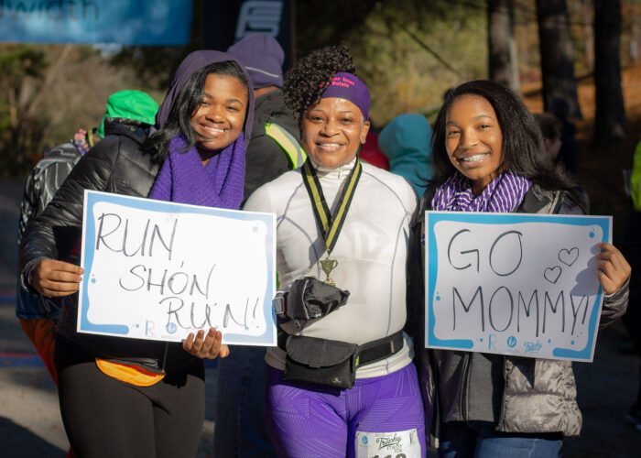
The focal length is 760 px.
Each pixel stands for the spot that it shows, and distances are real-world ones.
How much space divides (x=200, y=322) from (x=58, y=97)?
4011 cm

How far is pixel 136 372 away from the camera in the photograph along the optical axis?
266cm

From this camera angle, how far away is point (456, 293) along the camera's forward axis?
254 centimetres

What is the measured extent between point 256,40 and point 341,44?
1.36 meters

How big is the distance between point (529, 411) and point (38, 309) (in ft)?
8.03

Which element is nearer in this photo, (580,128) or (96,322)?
(96,322)

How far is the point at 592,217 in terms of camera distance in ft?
7.78

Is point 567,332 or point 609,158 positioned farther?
point 609,158

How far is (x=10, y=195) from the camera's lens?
20.6 metres

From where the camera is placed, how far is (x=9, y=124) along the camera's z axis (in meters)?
33.7

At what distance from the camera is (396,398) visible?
2543mm

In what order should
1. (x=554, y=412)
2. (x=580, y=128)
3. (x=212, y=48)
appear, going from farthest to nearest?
1. (x=580, y=128)
2. (x=212, y=48)
3. (x=554, y=412)

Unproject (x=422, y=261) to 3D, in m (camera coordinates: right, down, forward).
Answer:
(0.36, 0.11, 2.65)

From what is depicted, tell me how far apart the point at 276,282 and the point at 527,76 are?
4303cm

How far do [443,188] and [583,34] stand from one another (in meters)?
40.9

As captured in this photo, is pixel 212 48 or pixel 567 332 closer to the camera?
pixel 567 332

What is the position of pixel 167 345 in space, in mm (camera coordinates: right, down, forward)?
(-543, 413, 2680)

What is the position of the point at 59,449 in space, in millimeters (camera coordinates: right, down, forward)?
(-1662, 1400, 4812)

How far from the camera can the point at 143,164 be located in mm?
2707

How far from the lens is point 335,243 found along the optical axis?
101 inches

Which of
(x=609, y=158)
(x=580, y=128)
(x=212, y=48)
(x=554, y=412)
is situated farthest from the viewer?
(x=580, y=128)

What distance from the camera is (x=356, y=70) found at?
2.81 meters

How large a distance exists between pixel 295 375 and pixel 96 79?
4501 cm
